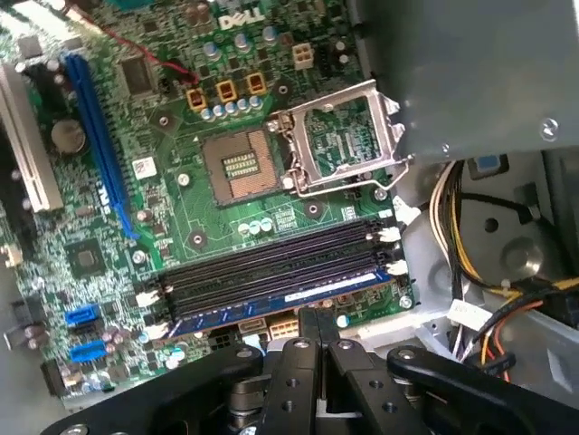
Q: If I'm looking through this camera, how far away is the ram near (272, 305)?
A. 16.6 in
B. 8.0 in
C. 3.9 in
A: B.
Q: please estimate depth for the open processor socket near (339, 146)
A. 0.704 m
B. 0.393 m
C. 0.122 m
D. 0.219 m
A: D.
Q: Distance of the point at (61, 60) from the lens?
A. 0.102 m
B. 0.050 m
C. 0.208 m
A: C.
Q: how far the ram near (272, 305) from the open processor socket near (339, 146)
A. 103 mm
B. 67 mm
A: A.
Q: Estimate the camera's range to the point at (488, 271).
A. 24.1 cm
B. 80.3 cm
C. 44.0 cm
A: A.
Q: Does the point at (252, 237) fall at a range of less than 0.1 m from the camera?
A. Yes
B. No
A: B.
